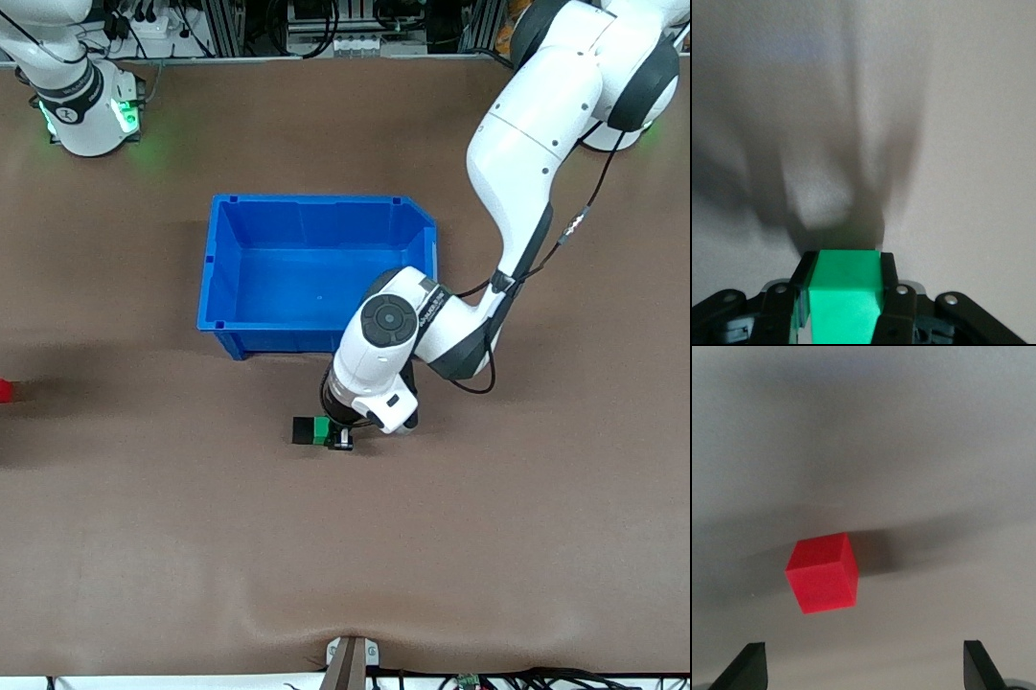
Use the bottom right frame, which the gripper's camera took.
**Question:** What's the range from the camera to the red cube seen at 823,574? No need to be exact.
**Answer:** 0.20 m

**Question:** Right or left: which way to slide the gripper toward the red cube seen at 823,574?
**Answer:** Left

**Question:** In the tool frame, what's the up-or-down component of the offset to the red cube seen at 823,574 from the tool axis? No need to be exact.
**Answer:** 0.03 m up

